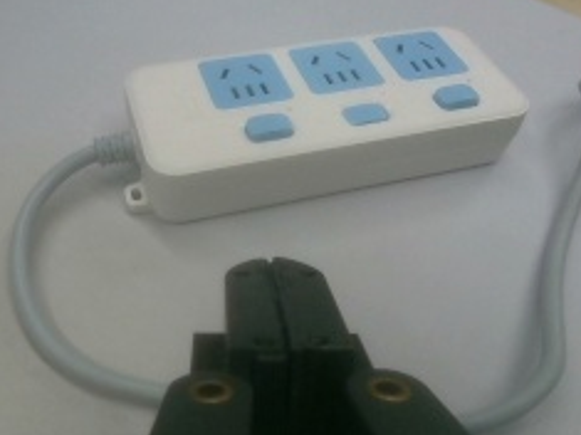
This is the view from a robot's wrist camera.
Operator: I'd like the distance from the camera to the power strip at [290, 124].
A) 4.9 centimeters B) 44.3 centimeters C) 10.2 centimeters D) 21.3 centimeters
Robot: D) 21.3 centimeters
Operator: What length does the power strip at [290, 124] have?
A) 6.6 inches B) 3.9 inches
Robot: A) 6.6 inches
